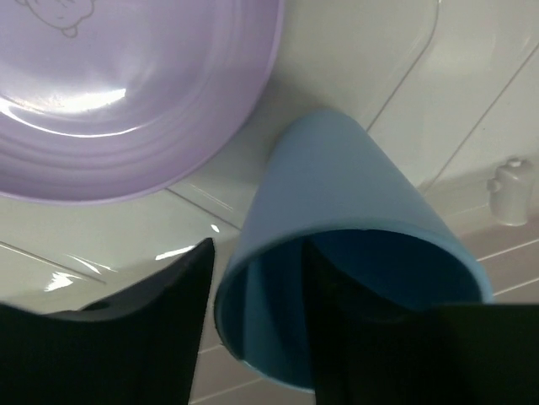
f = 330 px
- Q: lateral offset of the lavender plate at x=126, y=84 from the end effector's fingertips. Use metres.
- Just about 0.071 metres left.
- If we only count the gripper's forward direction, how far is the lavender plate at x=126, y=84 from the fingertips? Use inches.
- Something like 3.1 inches.
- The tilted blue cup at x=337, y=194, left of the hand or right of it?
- Going by the photo, right.
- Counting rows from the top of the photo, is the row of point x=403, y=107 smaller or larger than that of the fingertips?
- The row number is smaller for point x=403, y=107.
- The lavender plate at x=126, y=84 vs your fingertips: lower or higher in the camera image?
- The lavender plate at x=126, y=84 is higher in the camera image.
